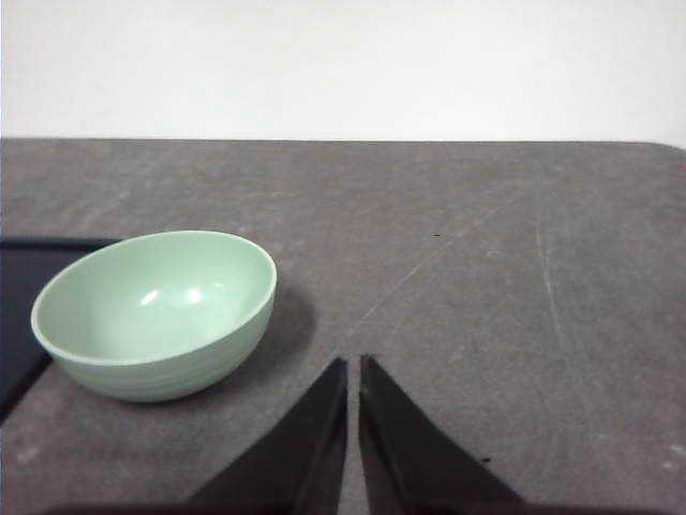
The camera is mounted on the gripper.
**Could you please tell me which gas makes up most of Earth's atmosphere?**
Nitrogen makes up most of Earth's atmosphere.

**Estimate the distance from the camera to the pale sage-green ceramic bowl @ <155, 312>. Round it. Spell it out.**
thirty-five centimetres

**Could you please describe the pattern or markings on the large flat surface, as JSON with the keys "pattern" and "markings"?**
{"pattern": "mottled", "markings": "faint light streaks and a few small dark specks"}

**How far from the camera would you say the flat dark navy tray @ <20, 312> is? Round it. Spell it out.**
thirty-six centimetres

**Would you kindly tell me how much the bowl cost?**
I'm sorry, but the photo can't tell me what the bowl cost.

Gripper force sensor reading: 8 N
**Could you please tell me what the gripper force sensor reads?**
The gripper force sensor reads 8 N.

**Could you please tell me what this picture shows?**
A pale green bowl sits on a mottled grey-brown surface beside a flat dark object at the left edge, with dark gripper fingers at the bottom and a pale background behind.

